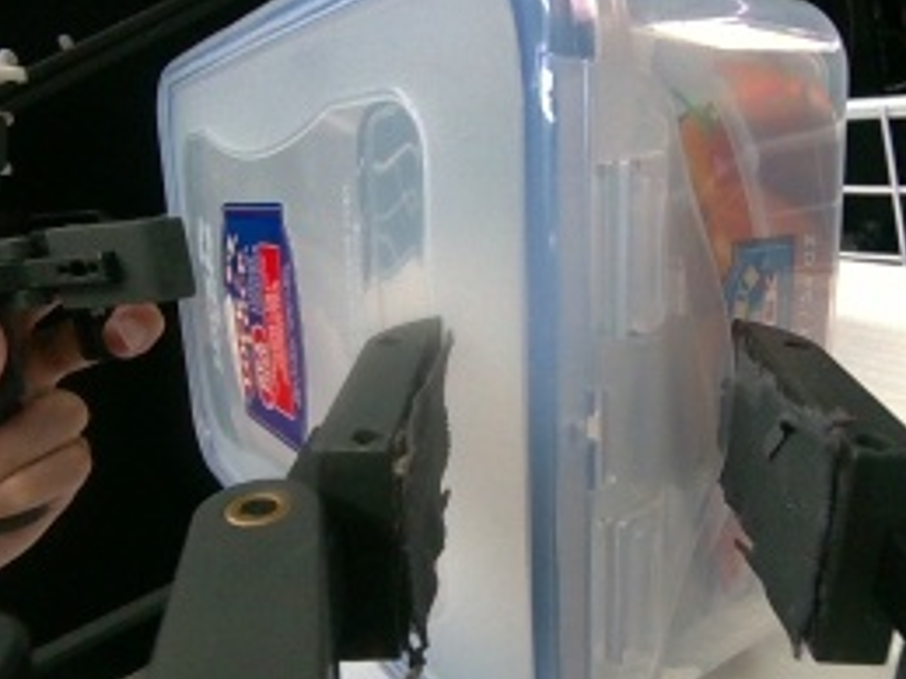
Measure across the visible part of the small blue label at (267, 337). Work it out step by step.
True span ≈ 6.4 cm
Edges: (250, 205), (281, 437)
Span in the image = √((281 − 250)² + (437 − 205)²) = 234 px
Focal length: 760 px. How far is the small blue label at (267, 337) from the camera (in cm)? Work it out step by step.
Depth = focal length × true span / span in the image = 760 × 6.4 / 234 = 20.8 cm
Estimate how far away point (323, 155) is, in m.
0.161
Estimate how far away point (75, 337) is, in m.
0.272
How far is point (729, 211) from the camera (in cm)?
10.9
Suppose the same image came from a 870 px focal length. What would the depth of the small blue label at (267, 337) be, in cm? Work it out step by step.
Depth = focal length × true span / span in the image = 870 × 6.4 / 234 = 23.8 cm
